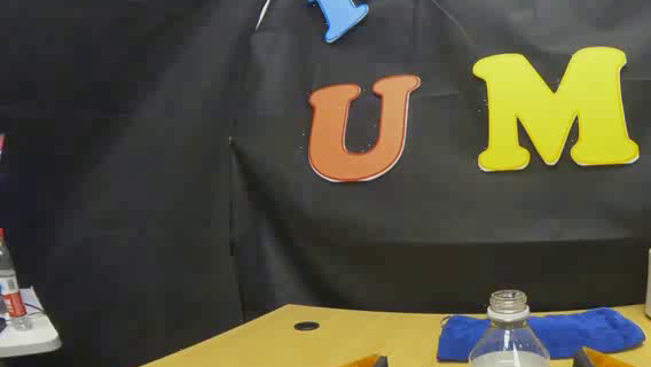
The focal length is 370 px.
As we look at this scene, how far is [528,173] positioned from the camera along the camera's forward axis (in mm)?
626

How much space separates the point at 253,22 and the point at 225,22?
0.117 m

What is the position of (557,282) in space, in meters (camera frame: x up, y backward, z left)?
(-0.222, -0.577, -0.436)

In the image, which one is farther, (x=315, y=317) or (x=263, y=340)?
(x=315, y=317)

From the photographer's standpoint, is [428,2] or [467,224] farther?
[428,2]

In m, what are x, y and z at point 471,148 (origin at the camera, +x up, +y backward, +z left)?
(0.085, -0.707, -0.296)

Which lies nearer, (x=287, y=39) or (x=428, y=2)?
(x=428, y=2)

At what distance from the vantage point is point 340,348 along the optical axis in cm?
56.2

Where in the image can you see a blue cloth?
(540, 333)

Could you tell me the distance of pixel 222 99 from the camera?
1029mm

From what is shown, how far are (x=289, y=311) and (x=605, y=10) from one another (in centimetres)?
108.6

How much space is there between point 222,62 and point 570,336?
1143 millimetres

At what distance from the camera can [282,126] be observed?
3.239 feet

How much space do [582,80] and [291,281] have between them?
0.870 m

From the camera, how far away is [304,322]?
0.716 metres

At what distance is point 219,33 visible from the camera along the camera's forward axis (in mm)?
1032

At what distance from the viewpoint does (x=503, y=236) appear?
0.635 meters

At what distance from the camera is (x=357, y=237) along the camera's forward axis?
81.4 cm
